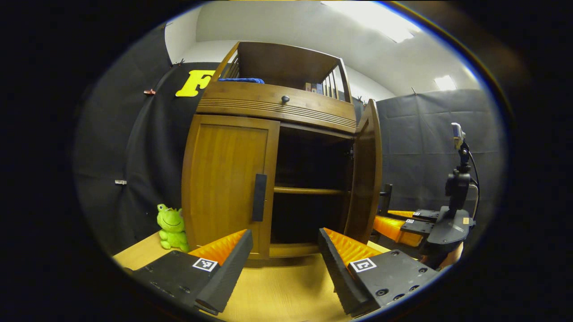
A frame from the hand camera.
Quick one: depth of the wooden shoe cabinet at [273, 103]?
That's 42.7 centimetres.
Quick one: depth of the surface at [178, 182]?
That's 72.7 centimetres.
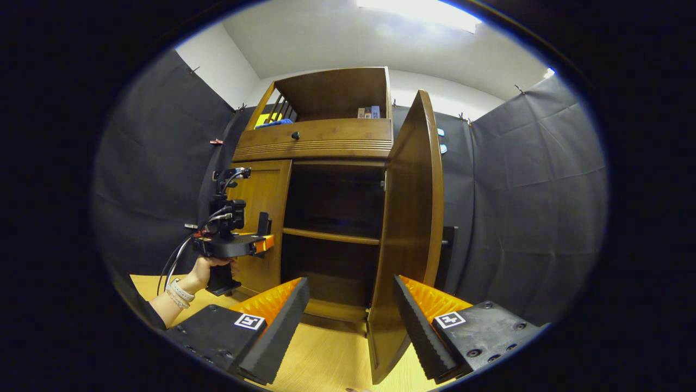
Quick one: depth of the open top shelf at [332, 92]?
That's 78.8 centimetres.
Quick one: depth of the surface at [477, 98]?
That's 137.9 centimetres.
